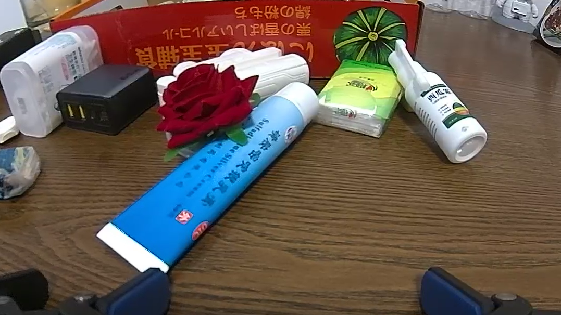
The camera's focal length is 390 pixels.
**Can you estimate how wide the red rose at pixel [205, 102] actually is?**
The width of the red rose at pixel [205, 102] is 5.9cm.

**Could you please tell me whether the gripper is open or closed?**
It is open.

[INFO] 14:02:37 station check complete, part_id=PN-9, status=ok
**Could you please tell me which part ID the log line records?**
PN-9

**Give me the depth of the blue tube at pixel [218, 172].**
Seen from the camera, the blue tube at pixel [218, 172] lies at a depth of 19.1cm.

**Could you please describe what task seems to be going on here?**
The gripper may be about to pick up one of the items on the table, though nothing is being held yet.

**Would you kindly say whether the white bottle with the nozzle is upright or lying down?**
It is lying down.

